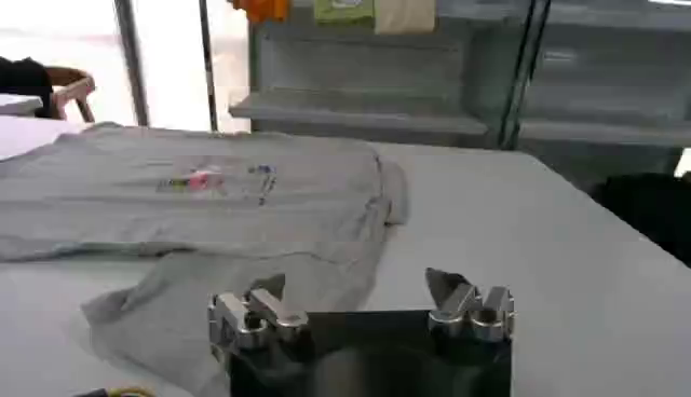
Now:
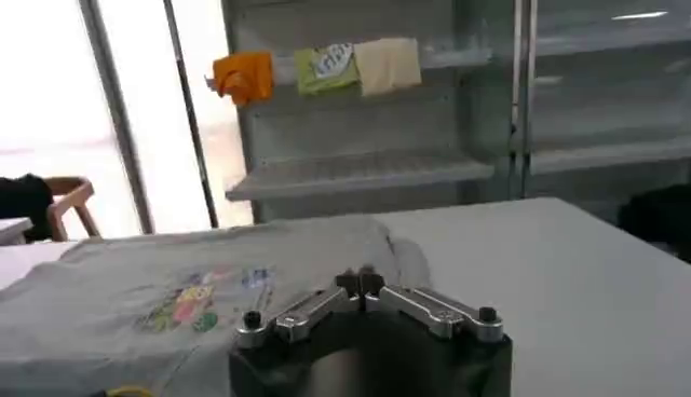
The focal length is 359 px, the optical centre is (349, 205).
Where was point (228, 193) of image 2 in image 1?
[231, 109]
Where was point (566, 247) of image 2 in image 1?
[523, 187]
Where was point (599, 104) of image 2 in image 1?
[602, 83]
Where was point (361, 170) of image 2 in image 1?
[362, 108]
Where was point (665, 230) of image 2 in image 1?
[627, 210]
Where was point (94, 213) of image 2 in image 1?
[93, 109]
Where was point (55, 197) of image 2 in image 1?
[54, 87]
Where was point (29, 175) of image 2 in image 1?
[29, 59]
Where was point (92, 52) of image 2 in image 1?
out of view
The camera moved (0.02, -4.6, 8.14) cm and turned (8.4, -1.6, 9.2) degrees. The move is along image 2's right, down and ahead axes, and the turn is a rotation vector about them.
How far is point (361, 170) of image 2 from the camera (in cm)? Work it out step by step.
In image 1: (362, 108)
Lens distortion: small
Corrected for the turn = (362, 108) rotated by (-8.4, 1.6, -9.2) degrees = (360, 161)
Disparity in y = 161 − 170 = -9 px, too small to triangulate
Depth by eye ≈ 129.1 cm
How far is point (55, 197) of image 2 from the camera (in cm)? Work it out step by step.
In image 1: (54, 87)
Lens distortion: small
Corrected for the turn = (54, 87) rotated by (-8.4, 1.6, -9.2) degrees = (68, 190)
Disparity in x = 68 − 55 = 13 px
Pixels from centre = 68 − 349 = -281 px
Depth = (focal length × move right − pixels from centre × move ahead) ÷ disparity = (359 × 0.02 − (-281) × 8.14) ÷ 13 = (7.18 − (-2287.34)) ÷ 13 = 2294.52 ÷ 13 = 176.5 cm
